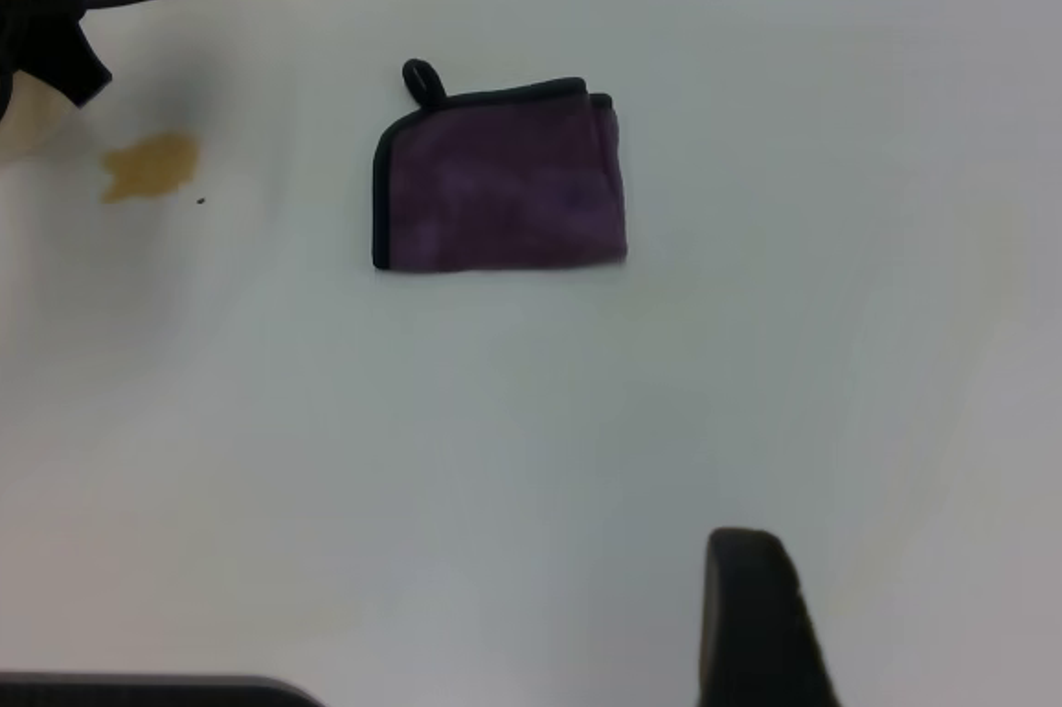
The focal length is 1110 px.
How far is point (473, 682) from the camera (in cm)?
45.1
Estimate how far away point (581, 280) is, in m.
0.557
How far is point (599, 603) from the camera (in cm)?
46.8
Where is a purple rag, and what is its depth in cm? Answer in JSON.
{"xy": [500, 180], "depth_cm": 57.5}
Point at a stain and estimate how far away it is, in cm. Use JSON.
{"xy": [157, 164], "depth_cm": 59.7}
